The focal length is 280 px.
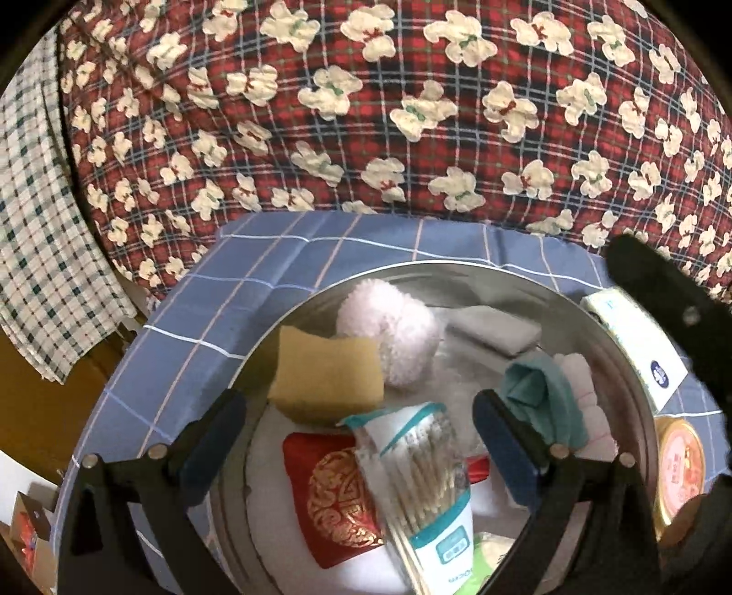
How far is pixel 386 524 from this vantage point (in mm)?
89

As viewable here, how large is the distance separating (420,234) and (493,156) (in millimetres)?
140

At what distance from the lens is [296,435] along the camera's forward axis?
0.468 feet

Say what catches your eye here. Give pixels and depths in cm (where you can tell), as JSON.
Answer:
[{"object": "white sponge", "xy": [494, 331], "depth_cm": 17.6}, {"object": "yellow-patterned tissue pack", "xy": [635, 343]}, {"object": "blue checked cloth", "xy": [220, 293], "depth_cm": 28.6}, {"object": "round metal basin", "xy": [608, 338]}, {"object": "gold emblem", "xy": [339, 499], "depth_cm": 11.7}, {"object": "crumpled teal cloth", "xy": [544, 398], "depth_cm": 12.6}]

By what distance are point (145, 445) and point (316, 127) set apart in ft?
1.258

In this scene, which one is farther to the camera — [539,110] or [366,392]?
[539,110]

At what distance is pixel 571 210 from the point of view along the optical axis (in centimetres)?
29.0

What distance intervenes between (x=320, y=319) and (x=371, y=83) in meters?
0.267

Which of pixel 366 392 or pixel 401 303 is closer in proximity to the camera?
pixel 366 392

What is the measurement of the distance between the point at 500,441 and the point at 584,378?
0.112m

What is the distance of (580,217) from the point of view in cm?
29.3

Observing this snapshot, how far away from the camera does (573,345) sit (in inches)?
6.42

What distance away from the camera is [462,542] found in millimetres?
86

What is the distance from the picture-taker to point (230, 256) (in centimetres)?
33.9

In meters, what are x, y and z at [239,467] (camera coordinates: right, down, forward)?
(-0.072, 0.093, 0.139)

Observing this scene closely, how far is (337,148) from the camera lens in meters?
0.311

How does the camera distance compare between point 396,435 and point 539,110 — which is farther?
point 539,110

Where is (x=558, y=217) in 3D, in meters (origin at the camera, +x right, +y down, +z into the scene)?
(0.285, -0.137, 0.305)
